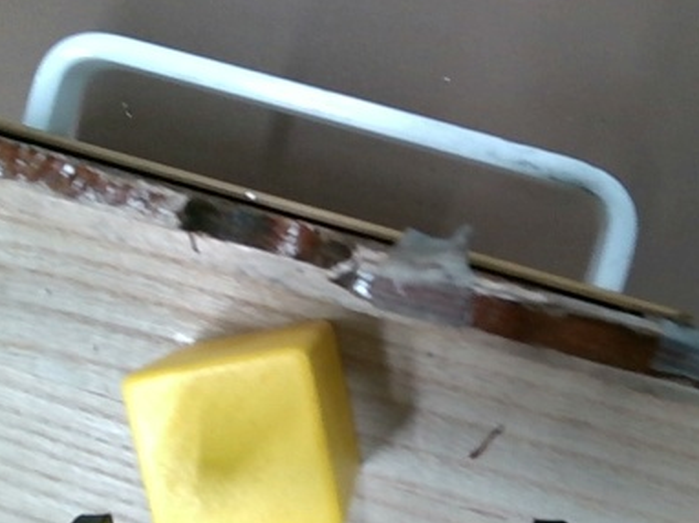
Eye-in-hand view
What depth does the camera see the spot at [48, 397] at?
23.6 centimetres.
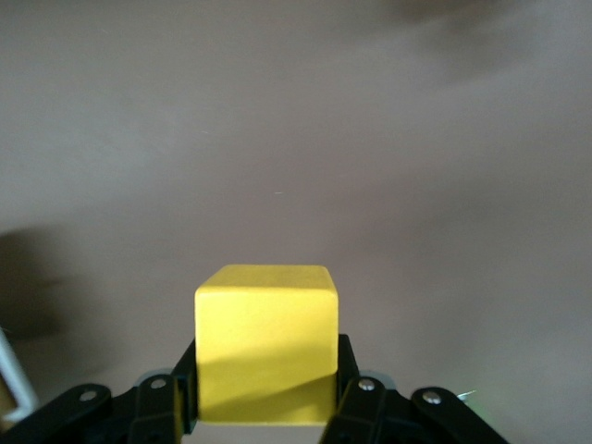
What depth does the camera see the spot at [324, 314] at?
12.2 centimetres.
